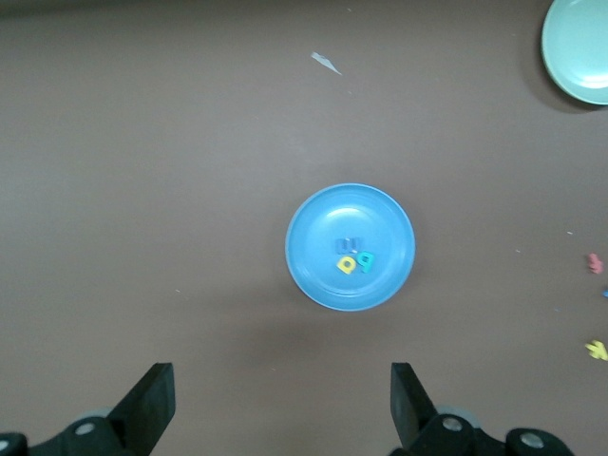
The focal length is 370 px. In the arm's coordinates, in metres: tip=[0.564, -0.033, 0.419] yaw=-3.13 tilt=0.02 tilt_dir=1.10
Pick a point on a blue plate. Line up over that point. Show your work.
Blue plate: at (349, 242)
Where the gripper would land: (302, 244)
Offset right in the picture ≈ 0.072 m
Offset up in the picture ≈ 0.002 m
Picture right, in the arm's axes = (cos(yaw), sin(yaw)) = (cos(-3.13), sin(-3.13)) = (-1.000, -0.012)
Picture up, in the arm's axes = (-sin(yaw), cos(yaw)) = (0.012, -1.000)
Move = offset right * picture right + offset up * picture up = 0.072 * (-1.000, -0.012) + 0.002 * (0.012, -1.000) = (-0.072, -0.003) m
Goal = tip + move = (0.564, -0.033) + (-0.072, -0.003) = (0.492, -0.036) m
Length of the move = sqrt((-0.072)^2 + (-0.003)^2) = 0.072 m
Lined up to begin with (within 0.02 m)? 0.072 >= 0.02, so no
